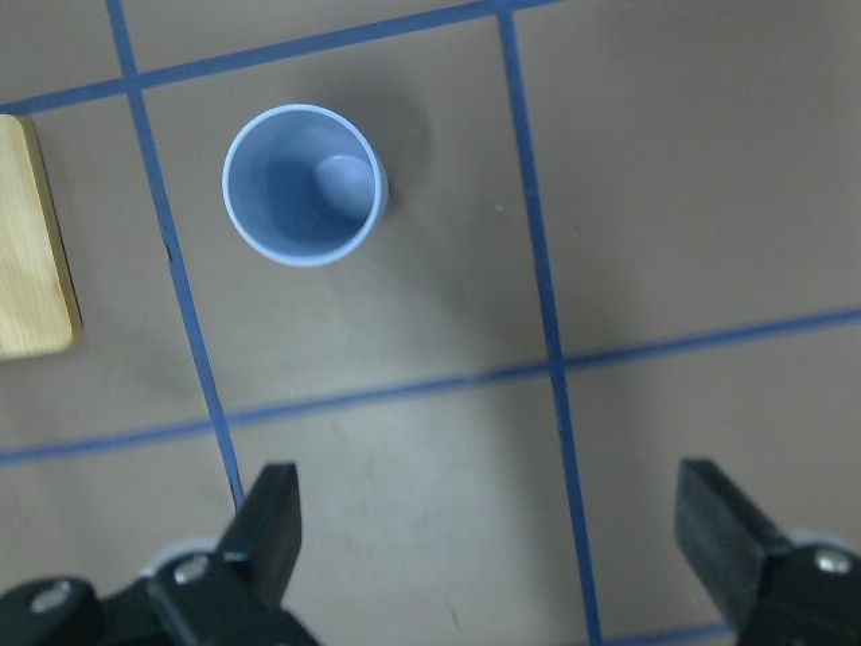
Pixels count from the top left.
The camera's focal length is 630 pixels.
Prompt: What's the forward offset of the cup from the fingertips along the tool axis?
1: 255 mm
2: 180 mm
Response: 1

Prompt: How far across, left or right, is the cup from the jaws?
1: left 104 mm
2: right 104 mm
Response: 1

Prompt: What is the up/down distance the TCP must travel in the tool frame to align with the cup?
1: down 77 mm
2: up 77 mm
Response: 2

